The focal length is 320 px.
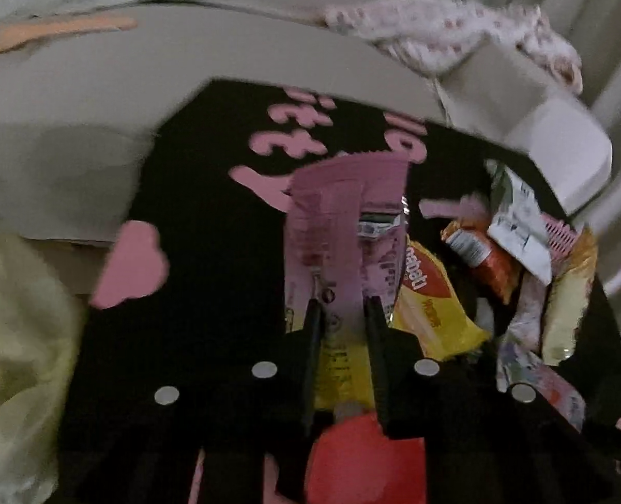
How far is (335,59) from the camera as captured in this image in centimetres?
57.4

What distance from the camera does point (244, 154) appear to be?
0.287m

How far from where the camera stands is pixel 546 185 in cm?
39.8

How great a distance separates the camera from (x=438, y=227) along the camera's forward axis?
279mm

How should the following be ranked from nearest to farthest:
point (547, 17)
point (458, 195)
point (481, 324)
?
1. point (481, 324)
2. point (458, 195)
3. point (547, 17)

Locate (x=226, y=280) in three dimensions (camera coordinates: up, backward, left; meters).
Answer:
(-0.020, -0.209, 0.057)

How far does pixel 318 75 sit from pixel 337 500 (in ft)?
1.891

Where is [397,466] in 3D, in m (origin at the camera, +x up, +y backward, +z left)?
(-0.110, -0.129, -0.040)

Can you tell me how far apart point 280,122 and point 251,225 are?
0.153 metres

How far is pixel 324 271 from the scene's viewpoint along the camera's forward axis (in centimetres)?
11.5

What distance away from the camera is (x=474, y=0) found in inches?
32.95

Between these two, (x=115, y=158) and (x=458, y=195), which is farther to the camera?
(x=115, y=158)

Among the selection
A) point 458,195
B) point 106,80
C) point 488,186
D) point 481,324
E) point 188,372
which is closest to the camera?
point 188,372

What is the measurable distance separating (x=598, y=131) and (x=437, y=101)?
37.7cm

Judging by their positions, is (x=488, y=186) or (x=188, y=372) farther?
(x=488, y=186)

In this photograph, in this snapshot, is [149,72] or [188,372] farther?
[149,72]

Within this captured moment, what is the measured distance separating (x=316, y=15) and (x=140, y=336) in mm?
894

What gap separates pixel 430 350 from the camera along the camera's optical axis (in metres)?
0.177

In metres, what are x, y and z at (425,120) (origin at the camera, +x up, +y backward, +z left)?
(0.193, -0.414, -0.166)

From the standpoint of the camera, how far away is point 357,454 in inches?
5.12

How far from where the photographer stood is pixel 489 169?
331 mm

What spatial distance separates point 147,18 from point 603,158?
1108 mm

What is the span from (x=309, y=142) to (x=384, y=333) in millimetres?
263
